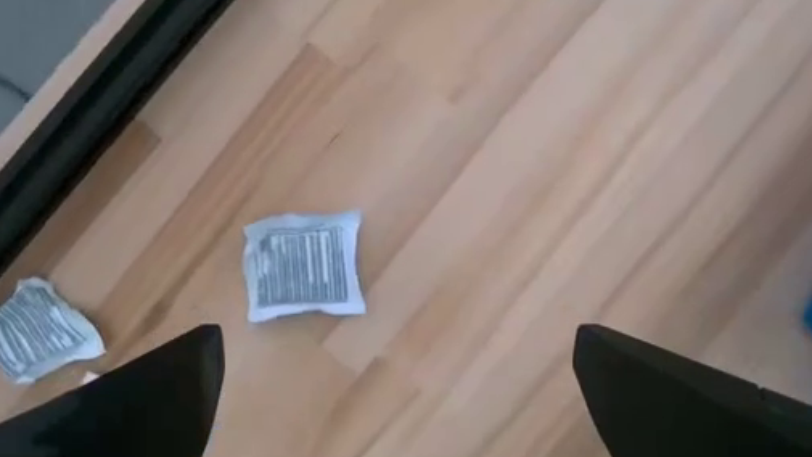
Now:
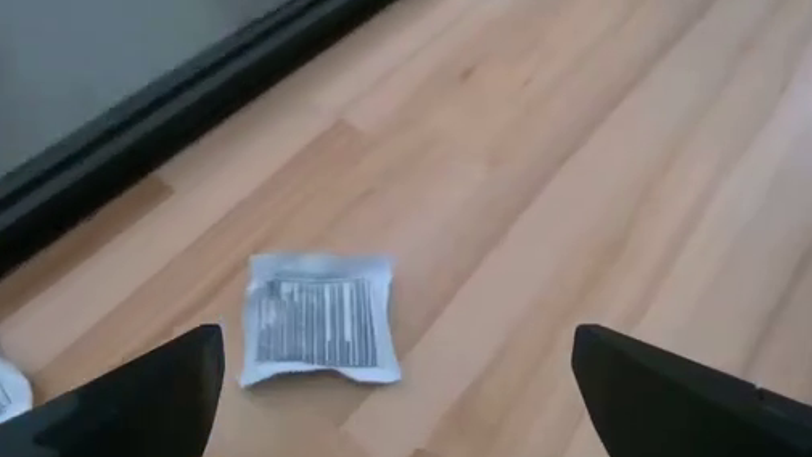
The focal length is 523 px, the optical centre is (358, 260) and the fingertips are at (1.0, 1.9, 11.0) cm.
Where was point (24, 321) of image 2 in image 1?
[70, 267]
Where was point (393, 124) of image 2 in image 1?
[363, 45]
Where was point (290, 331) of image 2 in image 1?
[282, 277]
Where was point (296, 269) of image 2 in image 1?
[281, 226]
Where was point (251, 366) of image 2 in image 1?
[255, 308]
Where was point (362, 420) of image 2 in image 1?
[338, 340]
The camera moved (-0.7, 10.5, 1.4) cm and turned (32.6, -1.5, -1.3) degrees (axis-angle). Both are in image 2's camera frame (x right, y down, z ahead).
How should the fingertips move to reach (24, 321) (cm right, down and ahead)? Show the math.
Match in image 1: (70, 267)
Lens distortion: small
Without the rotation = (70, 267) rotated by (-32.6, 1.5, 1.3) degrees = (31, 593)
Disparity in y = 593 - 321 = 272 px
Pixels from centre = 593 - 260 = 333 px
Depth = (focal length * move down - pixels from centre * move ahead) / disparity = (523 * 10.5 - 333 * 1.4) / 272 = (5491.5 - 466.2) / 272 = 5025.3 / 272 = 18.5 cm
Right of the camera = (x - centre x) * depth / focal length = (24 - 358) * 18.5 / 523 = -11.8 cm
Down from the camera = (y - centre y) * depth / focal length = (321 - 260) * 18.5 / 523 = 2.2 cm
Offset = (right, down, depth) - fingertips = (-11.8, 2.2, 18.5) - (1.0, 1.9, 11.0) = (-12.8, 0.3, 7.5) cm
If I closed now, would that point be between the fingertips? no
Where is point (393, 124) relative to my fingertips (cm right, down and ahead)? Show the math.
Match in image 1: (363, 45)
Lens distortion: small
Without the rotation = (363, 45) rotated by (-32.6, 1.5, 1.3) degrees = (378, 355)
Disparity in y = 355 - 124 = 231 px
Pixels from centre = 355 - 260 = 95 px
Depth = (focal length * move down - pixels from centre * move ahead) / disparity = (523 * 10.5 - 95 * 1.4) / 231 = (5491.5 - 133) / 231 = 5358.5 / 231 = 23.2 cm
Right of the camera = (x - centre x) * depth / focal length = (393 - 358) * 23.2 / 523 = 1.6 cm
Down from the camera = (y - centre y) * depth / focal length = (124 - 260) * 23.2 / 523 = -6.0 cm
Offset = (right, down, depth) - fingertips = (1.6, -6.0, 23.2) - (1.0, 1.9, 11.0) = (0.6, -7.9, 12.2) cm
If I closed now, would that point be between the fingertips? no
